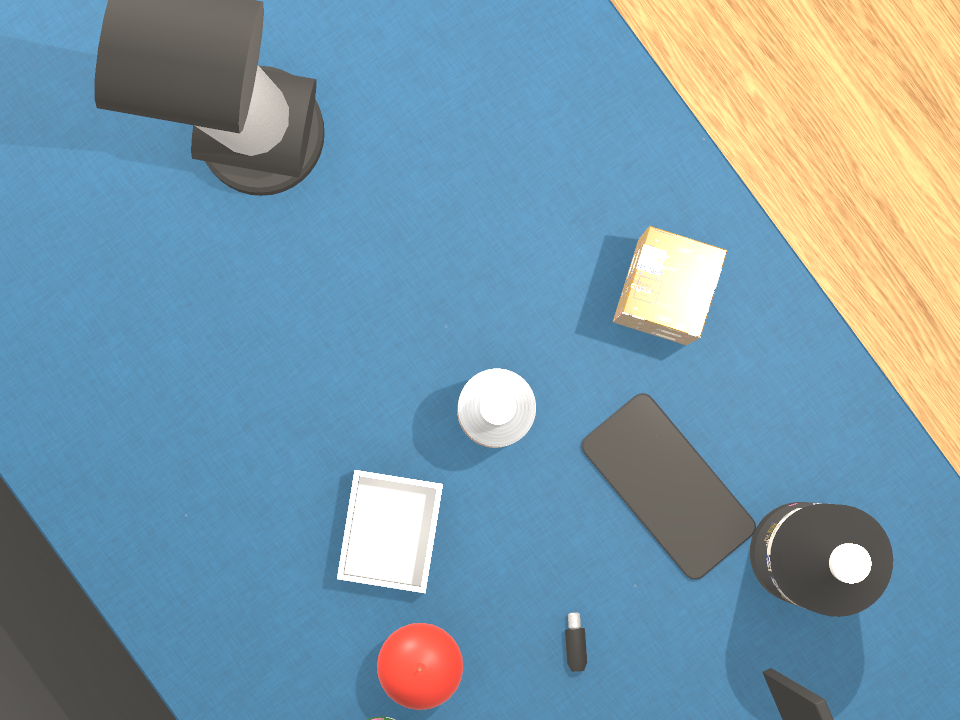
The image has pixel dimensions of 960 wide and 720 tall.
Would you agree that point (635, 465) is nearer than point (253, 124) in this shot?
No

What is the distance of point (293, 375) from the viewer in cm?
248.7

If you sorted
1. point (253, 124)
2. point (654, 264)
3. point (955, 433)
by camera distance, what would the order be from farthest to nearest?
1. point (955, 433)
2. point (654, 264)
3. point (253, 124)

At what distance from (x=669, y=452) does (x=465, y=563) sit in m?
0.20

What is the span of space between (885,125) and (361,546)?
118.8cm

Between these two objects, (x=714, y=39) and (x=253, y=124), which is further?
(x=714, y=39)

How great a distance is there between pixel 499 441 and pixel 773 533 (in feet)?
0.78

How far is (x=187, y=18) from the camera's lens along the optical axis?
1751 millimetres

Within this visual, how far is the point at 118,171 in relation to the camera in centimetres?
249.2

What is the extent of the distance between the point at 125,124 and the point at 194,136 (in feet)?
0.50

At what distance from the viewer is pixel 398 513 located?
248.0 centimetres

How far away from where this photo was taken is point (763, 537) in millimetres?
2402

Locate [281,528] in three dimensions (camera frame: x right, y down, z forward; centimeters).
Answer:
(-17.1, 14.5, 248.1)

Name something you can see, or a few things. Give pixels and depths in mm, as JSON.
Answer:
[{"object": "box", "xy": [670, 286], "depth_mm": 2358}, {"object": "tray", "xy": [389, 531], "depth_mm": 2480}]

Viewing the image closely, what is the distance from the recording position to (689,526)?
8.130ft

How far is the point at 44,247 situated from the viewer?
2.49 metres

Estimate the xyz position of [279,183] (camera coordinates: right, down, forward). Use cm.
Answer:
(-17.1, -15.1, 245.8)

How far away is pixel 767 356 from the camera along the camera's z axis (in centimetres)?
249.3
